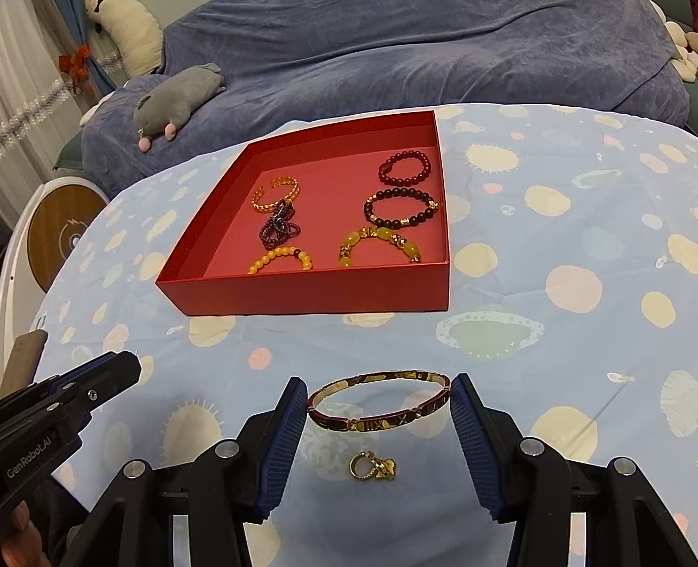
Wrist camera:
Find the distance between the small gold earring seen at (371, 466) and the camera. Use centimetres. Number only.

17.1

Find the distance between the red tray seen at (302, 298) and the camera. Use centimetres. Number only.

23.7

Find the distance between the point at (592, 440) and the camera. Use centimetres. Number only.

13.8

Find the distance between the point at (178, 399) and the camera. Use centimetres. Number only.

23.7

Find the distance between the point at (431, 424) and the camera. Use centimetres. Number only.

17.9

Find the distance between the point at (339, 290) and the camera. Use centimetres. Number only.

22.3

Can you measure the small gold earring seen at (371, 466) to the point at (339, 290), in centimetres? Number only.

11.5

